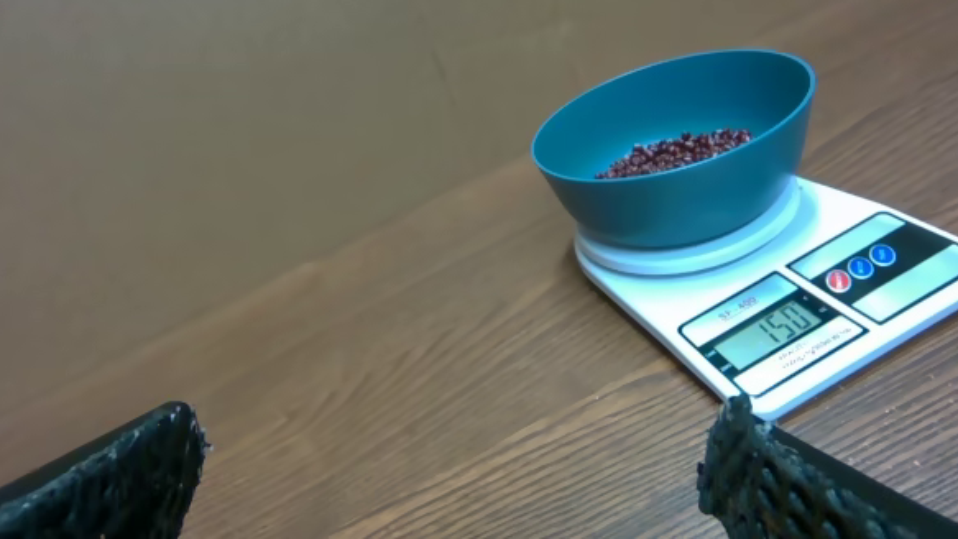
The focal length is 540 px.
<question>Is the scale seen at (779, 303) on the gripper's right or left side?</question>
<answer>Right</answer>
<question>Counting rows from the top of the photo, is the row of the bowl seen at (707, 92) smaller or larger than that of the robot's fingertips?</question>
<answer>Smaller</answer>
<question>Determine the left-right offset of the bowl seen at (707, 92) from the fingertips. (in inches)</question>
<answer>6.9 inches to the right</answer>
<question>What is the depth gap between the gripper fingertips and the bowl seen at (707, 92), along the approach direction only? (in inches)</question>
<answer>~12.5 inches</answer>
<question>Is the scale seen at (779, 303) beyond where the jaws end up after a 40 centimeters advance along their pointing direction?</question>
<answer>No</answer>
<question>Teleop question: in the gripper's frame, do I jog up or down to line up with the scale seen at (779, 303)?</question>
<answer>Down</answer>
